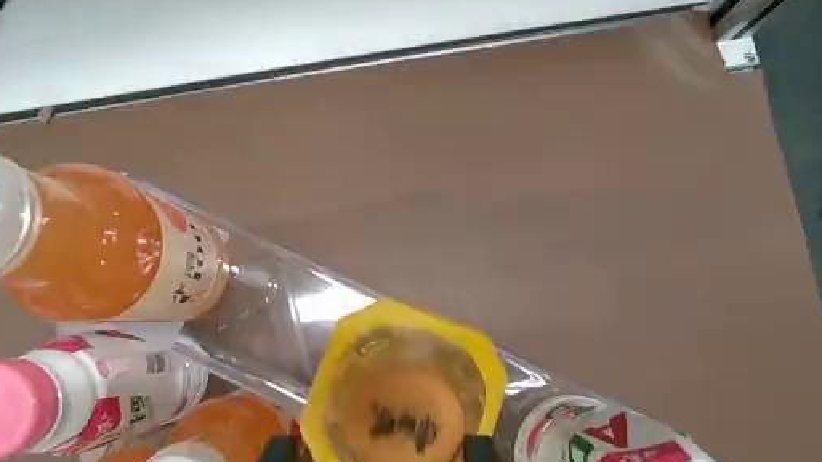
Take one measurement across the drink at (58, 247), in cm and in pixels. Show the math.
Actual size ~ 6.0 cm
Opposite edges: (47, 317), (73, 164)
Size in the image = sqrt((73 - 47)**2 + (317 - 164)**2) = 155 px
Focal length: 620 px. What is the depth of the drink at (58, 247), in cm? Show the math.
Depth = focal length * actual size / size in the image = 620 * 6.0 / 155 = 24.0 cm
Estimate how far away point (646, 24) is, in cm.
60.3
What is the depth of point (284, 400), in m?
0.35
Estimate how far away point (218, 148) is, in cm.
57.4
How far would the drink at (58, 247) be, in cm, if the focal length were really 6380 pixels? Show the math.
Depth = focal length * actual size / size in the image = 6380 * 6.0 / 155 = 247.0 cm
